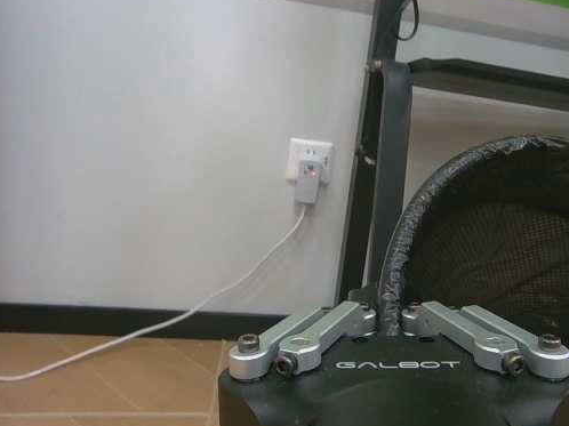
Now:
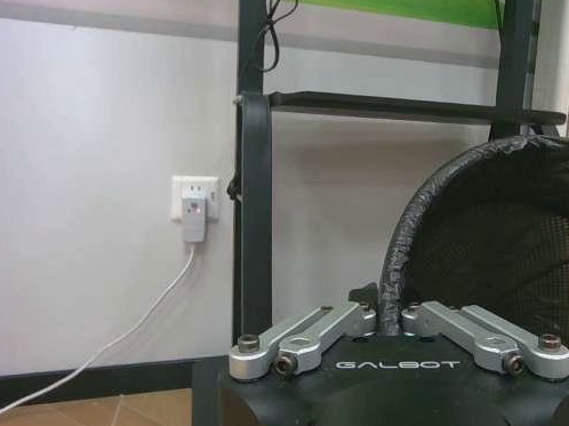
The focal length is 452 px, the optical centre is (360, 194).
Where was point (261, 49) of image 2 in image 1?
[398, 19]
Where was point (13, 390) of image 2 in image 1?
[130, 322]
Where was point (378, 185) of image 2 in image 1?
hidden
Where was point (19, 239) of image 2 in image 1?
[152, 184]
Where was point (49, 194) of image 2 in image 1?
[181, 145]
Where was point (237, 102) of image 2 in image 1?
[372, 68]
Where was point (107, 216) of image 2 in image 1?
[229, 170]
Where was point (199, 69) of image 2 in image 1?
[327, 37]
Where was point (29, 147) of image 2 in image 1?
[169, 99]
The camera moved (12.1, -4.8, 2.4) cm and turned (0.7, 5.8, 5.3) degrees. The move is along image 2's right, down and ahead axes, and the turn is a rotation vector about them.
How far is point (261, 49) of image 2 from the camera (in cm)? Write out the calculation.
In image 1: (398, 19)
Lens distortion: small
Corrected for the turn = (398, 19) rotated by (-0.7, -5.8, -5.3) degrees = (336, 25)
Disparity in x = 336 - 261 = 75 px
Pixels from centre = 336 - 360 = -24 px
Depth = (focal length × move right - pixels from centre × move ahead) / disparity = (452 × 12.1 - (-24) × 2.4) / 75 = (5469.2 - (-57.6)) / 75 = 5526.8 / 75 = 73.7 cm
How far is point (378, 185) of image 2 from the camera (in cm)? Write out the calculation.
In image 1: hidden, so can't triangulate
Estimated depth ≈ 97.0 cm
